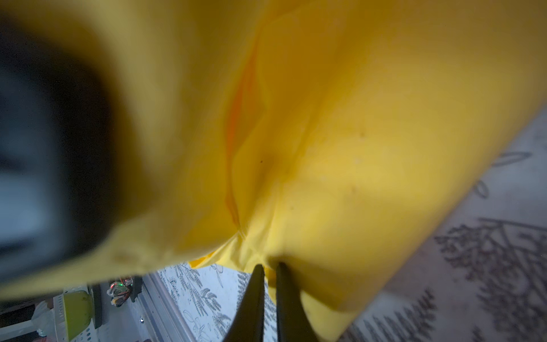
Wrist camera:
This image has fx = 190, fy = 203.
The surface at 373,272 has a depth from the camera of 2.8 inches.
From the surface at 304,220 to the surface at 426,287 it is 1.7 inches.
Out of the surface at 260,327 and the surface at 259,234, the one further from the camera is the surface at 259,234.
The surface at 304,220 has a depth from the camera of 3.3 inches.
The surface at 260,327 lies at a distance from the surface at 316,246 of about 1.4 inches.
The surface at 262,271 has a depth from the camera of 3.5 inches.
